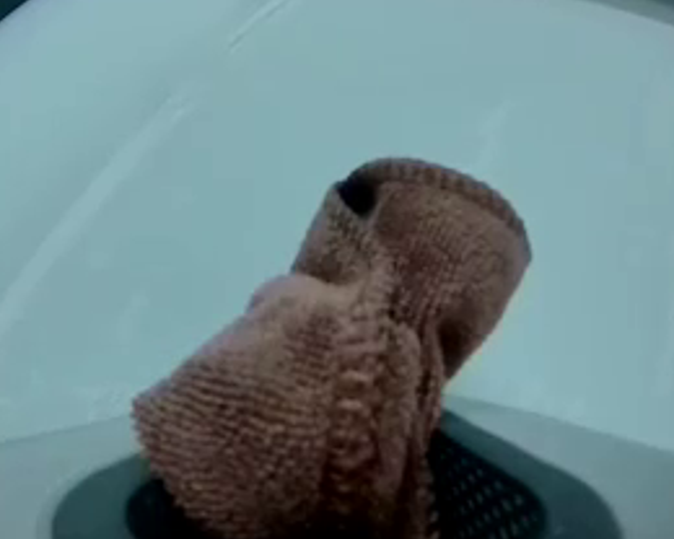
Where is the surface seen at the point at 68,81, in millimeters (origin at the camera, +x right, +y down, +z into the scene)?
(-202, -131, 235)

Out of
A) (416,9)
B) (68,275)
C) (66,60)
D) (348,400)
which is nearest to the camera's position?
(348,400)

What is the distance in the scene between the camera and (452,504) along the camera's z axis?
8.0 cm

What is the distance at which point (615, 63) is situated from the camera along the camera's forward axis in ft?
0.58

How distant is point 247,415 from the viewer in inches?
2.63

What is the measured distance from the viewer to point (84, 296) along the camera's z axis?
0.16 m

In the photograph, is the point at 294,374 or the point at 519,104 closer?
the point at 294,374

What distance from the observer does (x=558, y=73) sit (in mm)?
178

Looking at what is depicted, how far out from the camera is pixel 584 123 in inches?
6.38

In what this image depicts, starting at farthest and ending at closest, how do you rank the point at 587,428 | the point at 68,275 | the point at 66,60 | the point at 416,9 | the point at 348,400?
the point at 66,60 > the point at 416,9 > the point at 68,275 > the point at 587,428 > the point at 348,400

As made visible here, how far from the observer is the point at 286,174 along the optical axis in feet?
0.56

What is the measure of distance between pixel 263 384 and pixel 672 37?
309 millimetres

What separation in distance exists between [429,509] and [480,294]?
0.163 ft

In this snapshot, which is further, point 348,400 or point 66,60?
point 66,60

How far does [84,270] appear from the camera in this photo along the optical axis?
16.2cm

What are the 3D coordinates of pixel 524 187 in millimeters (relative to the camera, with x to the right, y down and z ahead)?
(79, -32, 153)

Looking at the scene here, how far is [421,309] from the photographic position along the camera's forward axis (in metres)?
0.08

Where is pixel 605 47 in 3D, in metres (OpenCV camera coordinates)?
(0.164, -0.127, 0.183)

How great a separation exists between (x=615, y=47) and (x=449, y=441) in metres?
0.24

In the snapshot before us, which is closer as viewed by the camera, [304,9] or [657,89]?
[657,89]

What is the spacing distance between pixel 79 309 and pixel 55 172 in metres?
0.10

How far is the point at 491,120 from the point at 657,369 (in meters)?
0.13

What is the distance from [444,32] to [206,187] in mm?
168
